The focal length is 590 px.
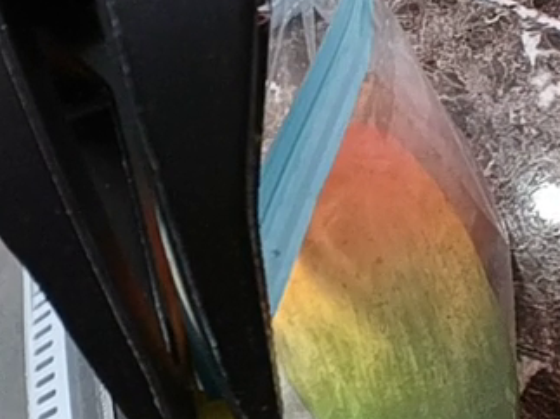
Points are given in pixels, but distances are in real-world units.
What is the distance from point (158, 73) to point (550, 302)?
18.3cm

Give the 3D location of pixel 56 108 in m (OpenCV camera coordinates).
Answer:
(-0.024, -0.011, 0.061)

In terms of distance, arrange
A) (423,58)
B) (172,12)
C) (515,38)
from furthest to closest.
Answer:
1. (423,58)
2. (515,38)
3. (172,12)

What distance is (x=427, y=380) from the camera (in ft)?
0.433

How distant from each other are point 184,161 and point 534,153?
199 mm

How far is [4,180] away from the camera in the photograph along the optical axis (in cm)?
5.8

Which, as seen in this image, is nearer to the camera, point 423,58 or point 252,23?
point 252,23

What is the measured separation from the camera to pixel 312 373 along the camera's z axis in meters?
0.135

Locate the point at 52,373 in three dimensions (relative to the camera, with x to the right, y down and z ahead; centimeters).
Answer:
(-12.9, 9.5, 31.6)

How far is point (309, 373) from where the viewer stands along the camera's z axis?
0.442ft

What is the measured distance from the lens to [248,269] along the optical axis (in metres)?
0.065

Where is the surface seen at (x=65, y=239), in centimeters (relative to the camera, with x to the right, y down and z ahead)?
(-2.3, 0.3, 6.1)

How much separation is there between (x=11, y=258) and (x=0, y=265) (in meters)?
0.013

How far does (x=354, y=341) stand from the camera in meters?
0.133

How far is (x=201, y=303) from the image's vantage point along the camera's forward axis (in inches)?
2.59

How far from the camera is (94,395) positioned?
29.1cm

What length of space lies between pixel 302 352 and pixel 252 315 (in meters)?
0.072

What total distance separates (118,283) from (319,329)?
0.078m

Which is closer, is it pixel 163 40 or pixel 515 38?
pixel 163 40

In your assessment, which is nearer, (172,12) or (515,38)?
(172,12)

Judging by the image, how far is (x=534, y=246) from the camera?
20.8 centimetres

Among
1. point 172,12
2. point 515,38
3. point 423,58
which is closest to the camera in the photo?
point 172,12
